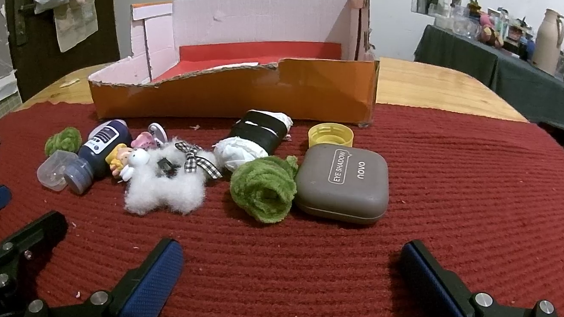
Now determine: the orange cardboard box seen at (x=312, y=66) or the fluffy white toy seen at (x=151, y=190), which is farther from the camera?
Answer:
orange cardboard box
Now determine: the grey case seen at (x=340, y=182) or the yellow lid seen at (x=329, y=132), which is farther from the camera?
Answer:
yellow lid
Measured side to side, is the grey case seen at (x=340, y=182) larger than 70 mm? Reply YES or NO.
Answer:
NO.
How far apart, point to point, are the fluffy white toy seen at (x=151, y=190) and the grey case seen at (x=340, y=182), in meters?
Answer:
0.101
